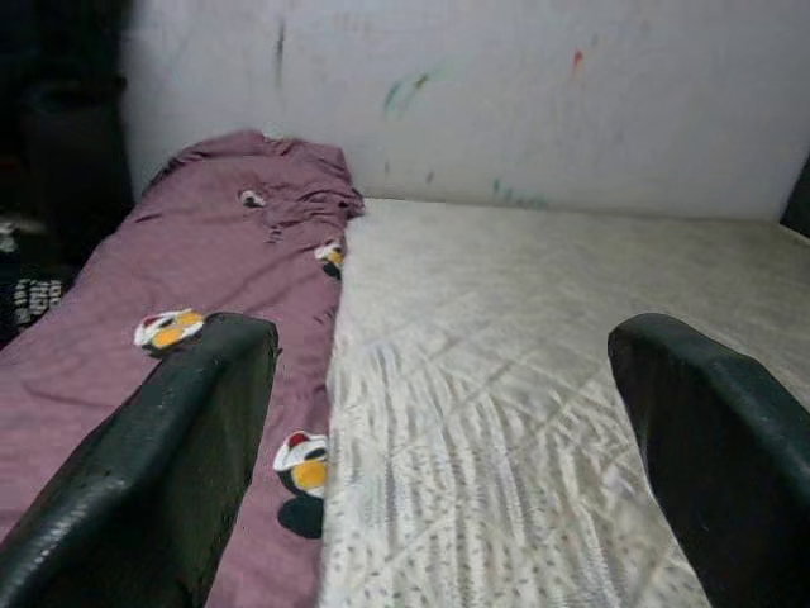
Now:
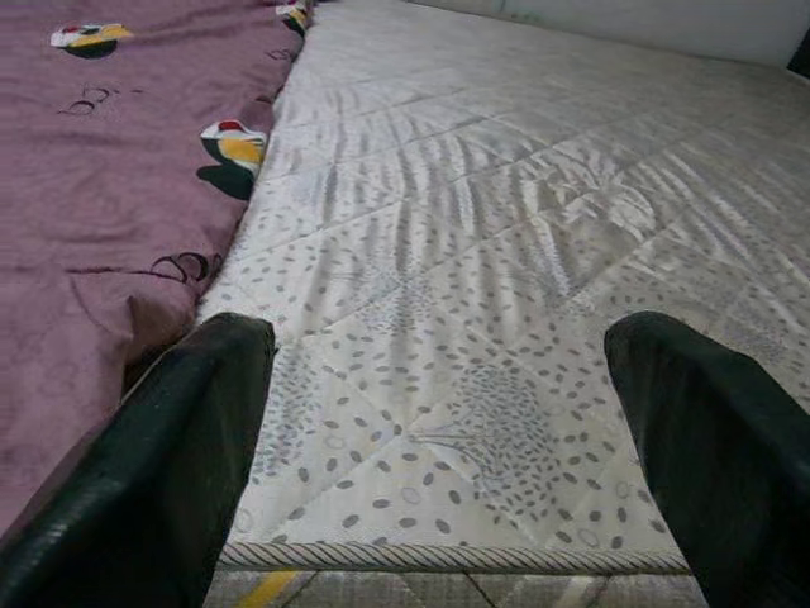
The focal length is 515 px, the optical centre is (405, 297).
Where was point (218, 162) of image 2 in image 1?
[293, 495]
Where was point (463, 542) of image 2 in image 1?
out of view
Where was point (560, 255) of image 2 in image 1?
[607, 561]
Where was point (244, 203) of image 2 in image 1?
[320, 542]
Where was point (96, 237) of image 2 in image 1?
out of view
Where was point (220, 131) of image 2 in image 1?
[290, 449]
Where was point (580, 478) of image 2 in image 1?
out of view
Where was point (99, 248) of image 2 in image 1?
out of view
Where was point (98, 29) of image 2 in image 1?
[171, 318]
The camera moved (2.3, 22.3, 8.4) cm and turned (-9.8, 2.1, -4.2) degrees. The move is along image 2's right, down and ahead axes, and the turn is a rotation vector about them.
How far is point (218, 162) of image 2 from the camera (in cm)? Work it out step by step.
Same point in image 1: (293, 495)
Lens distortion: small
Corrected for the turn = (293, 495) rotated by (9.8, -2.1, 4.2) degrees = (268, 392)
Disparity in y = 392 − 162 = 230 px
Pixels from centre = 392 − 297 = 95 px
Depth = (focal length × move down − pixels from centre × move ahead) ÷ disparity = (515 × 22.3 − 95 × 8.4) ÷ 230 = (11484.5 − 798) ÷ 230 = 10686.5 ÷ 230 = 46.5 cm
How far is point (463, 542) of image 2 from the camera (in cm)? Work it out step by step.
Same point in image 1: out of view, so can't triangulate
Depth by eye ≈ 25.1 cm
